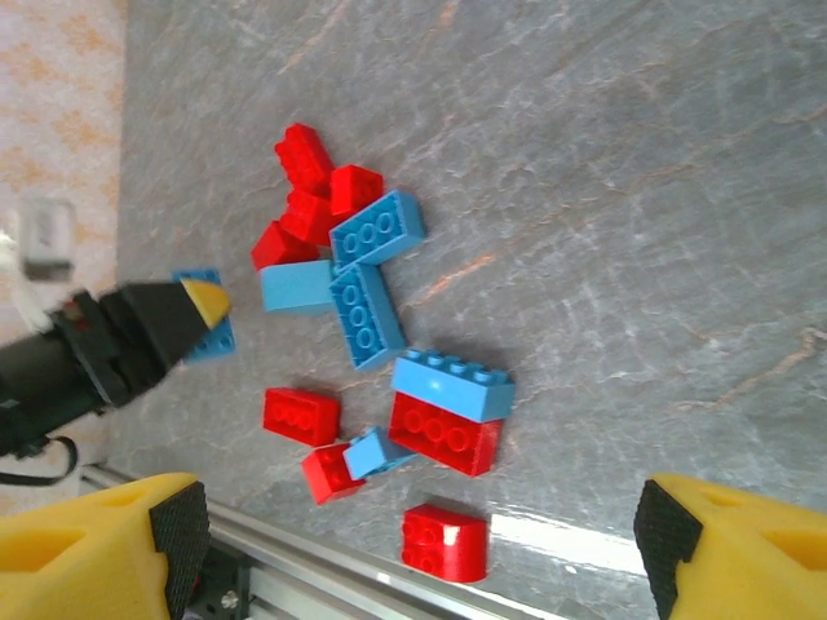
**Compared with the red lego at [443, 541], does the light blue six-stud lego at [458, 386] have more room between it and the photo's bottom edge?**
Yes

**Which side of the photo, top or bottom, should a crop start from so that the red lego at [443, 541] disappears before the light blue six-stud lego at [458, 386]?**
Bottom

